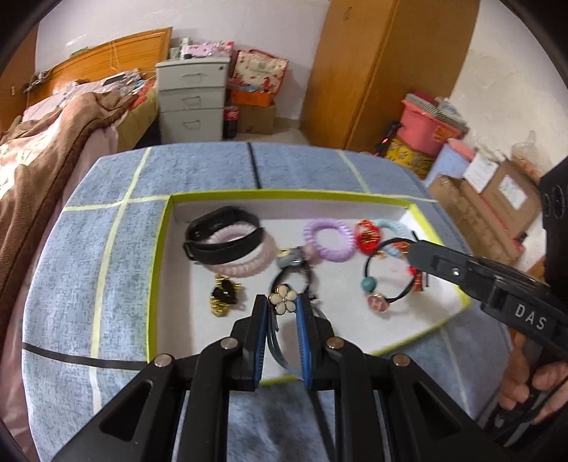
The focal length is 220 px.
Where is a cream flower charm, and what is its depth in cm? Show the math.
Position in the image: (284, 297)
Edges: (277, 286), (291, 312)
Size in the image = sqrt((291 - 277)**2 + (312 - 286)**2) = 30 px
True size ~ 1.6 cm
Distance = focal length * true size / size in the image = 220 * 1.6 / 30 = 11.7 cm
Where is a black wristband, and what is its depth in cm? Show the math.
Position in the image: (202, 228)
Edges: (186, 253), (258, 220)
Size in the image = sqrt((258 - 186)**2 + (253 - 220)**2) = 79 px
True size ~ 6.4 cm
Distance = focal length * true size / size in the image = 220 * 6.4 / 79 = 17.8 cm
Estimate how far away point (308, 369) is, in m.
0.068
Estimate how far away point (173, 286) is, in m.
0.149
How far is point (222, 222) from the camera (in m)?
0.182
